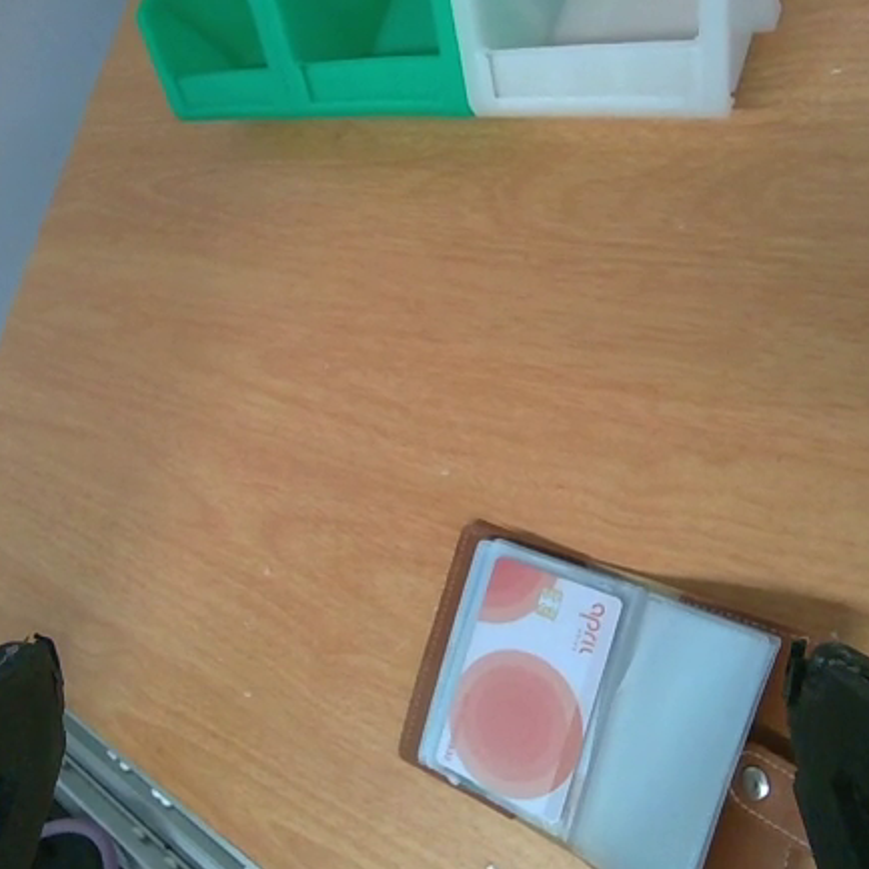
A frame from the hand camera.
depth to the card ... 30.0 cm
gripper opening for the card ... 5.6 cm
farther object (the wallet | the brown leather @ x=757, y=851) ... The wallet
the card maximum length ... 9.1 cm
